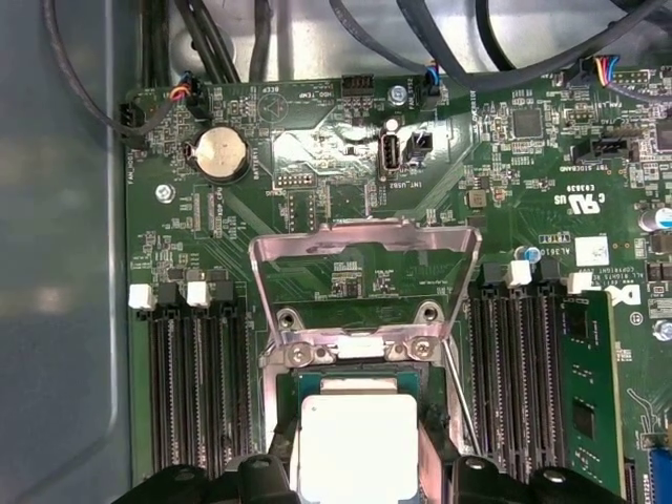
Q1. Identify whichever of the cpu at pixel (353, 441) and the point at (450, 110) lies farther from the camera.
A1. The point at (450, 110)

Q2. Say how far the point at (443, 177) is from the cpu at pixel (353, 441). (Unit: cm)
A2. ~10.4 cm

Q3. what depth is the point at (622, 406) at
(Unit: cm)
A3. ~16.3 cm

